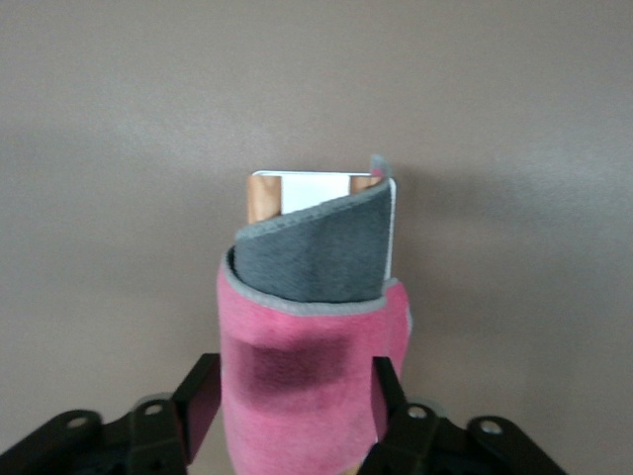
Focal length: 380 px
The estimated depth of pixel <513, 342> from the camera is 29.7cm.
The estimated depth of pixel <248, 379> from the camera is 16.5cm.
The estimated depth of pixel <567, 23> from the camera is 25.3cm.
